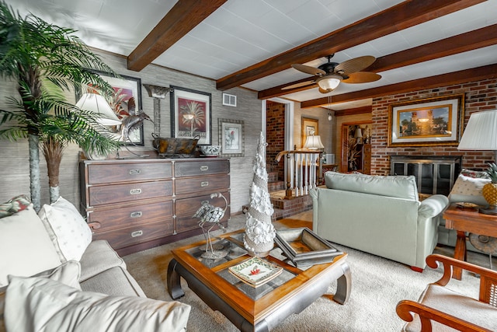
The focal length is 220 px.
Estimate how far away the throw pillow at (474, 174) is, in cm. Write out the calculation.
Endpoints: (460, 173), (488, 175)
Actual size ≈ 34.5 cm
Size in the image = √((488 - 460)² + (175 - 173)²) = 28 px
Distance = focal length · actual size / size in the image = 220 · 34.5 / 28 = 271.1 cm
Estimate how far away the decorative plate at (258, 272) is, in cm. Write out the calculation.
Endpoints: (228, 270), (283, 269)
Actual size ≈ 32.4 cm
Size in the image = √((283 - 228)² + (270 - 269)²) = 55 px
Distance = focal length · actual size / size in the image = 220 · 32.4 / 55 = 129.6 cm
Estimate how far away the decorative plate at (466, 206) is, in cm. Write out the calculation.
Endpoints: (456, 205), (478, 206)
Actual size ≈ 21.3 cm
Size in the image = √((478 - 456)² + (206 - 205)²) = 22 px
Distance = focal length · actual size / size in the image = 220 · 21.3 / 22 = 213.0 cm
